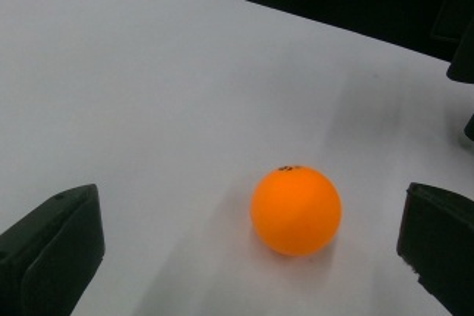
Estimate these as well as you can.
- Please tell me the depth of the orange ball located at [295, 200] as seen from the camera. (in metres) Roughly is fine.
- 0.13 m
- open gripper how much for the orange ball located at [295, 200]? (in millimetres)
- 39 mm
